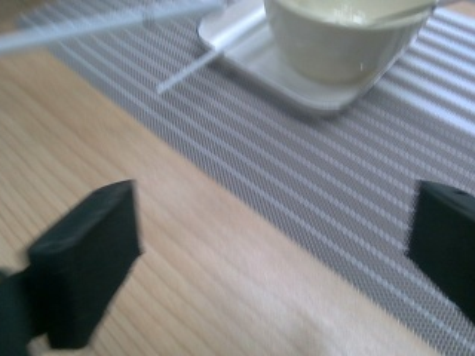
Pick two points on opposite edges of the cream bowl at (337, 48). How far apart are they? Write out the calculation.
Actual size: about 9.1 cm
Edge pixels: (276, 41), (410, 41)
Size in pixels = 410 - 276 = 134 px
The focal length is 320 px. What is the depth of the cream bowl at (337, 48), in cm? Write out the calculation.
Distance from the camera = focal length * actual size / size in pixels = 320 * 9.1 / 134 = 21.7 cm
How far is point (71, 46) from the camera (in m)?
0.287
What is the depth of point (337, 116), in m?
0.242
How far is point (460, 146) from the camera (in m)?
0.228
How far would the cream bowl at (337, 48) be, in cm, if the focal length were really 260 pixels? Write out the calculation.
Distance from the camera = focal length * actual size / size in pixels = 260 * 9.1 / 134 = 17.7 cm
